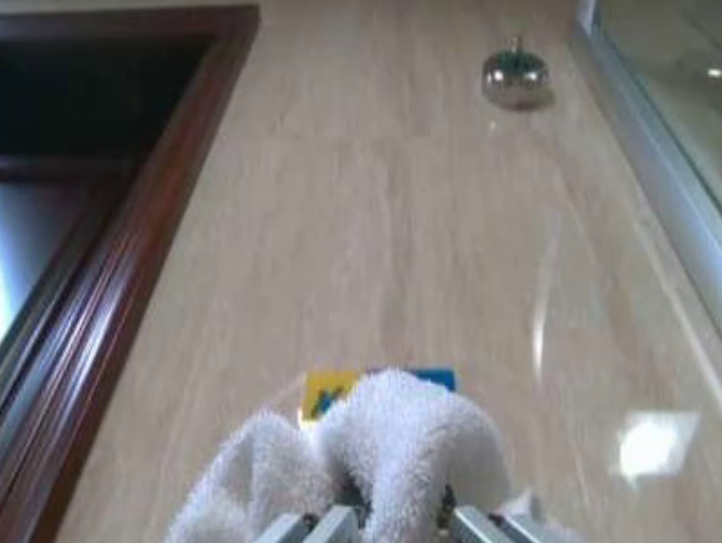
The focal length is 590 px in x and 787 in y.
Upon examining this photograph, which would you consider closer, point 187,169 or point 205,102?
point 187,169

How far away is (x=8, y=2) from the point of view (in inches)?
47.73

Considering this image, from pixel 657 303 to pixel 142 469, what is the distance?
441 millimetres

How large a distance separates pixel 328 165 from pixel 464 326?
10.71 inches

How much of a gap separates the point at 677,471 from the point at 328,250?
340 millimetres

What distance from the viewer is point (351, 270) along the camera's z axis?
1.880 feet

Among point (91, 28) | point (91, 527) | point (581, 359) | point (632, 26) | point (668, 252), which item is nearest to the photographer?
point (91, 527)

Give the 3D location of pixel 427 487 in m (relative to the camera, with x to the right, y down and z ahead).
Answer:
(0.023, 0.055, 0.198)

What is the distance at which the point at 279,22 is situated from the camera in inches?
41.80

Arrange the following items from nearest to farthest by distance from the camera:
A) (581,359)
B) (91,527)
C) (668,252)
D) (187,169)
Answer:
(91,527), (581,359), (668,252), (187,169)

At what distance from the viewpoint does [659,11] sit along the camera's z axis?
728 mm

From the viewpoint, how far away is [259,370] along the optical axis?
0.49 meters

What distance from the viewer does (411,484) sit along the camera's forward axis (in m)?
0.20

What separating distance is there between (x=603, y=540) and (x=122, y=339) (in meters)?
0.39

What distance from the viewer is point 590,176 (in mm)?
671

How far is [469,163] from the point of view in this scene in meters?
0.70

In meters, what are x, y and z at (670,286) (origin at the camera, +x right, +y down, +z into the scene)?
(0.281, 0.010, 0.534)

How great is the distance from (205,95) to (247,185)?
0.21m

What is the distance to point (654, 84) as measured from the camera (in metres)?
0.69

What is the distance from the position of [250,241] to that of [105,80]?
0.56m

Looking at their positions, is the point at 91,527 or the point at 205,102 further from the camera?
the point at 205,102

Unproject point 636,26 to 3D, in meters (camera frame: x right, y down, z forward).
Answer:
(0.355, -0.237, 0.771)

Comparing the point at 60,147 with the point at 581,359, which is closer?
the point at 581,359
